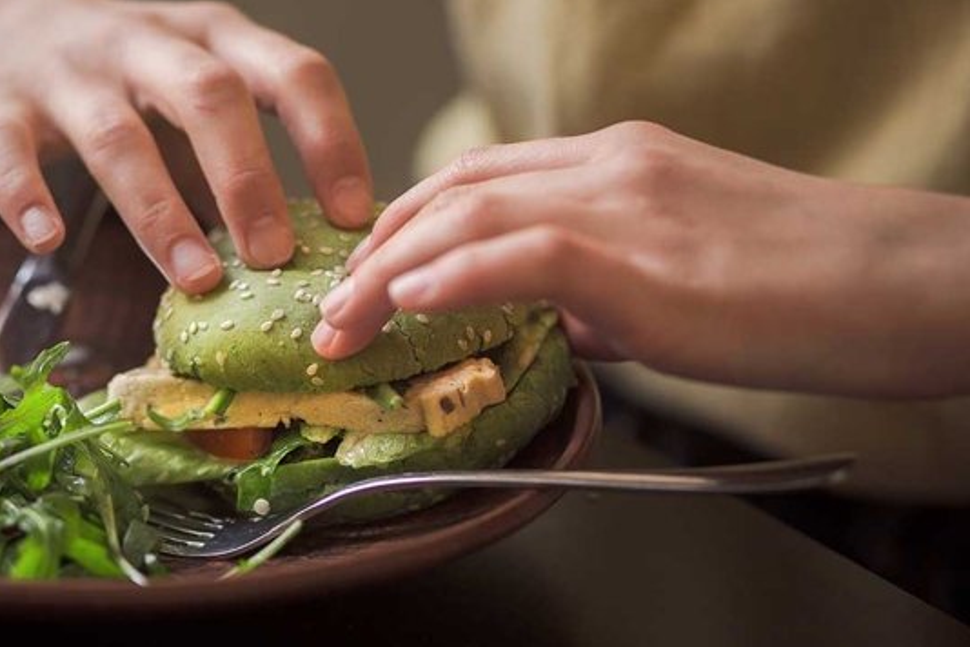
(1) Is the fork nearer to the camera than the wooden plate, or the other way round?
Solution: the fork
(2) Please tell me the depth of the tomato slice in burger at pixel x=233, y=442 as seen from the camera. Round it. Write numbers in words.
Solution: sixty-seven centimetres
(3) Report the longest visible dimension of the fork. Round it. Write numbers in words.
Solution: seventeen centimetres
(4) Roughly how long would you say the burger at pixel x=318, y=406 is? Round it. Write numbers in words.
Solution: twelve centimetres
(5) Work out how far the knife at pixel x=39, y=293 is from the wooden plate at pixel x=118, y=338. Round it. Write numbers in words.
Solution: three centimetres
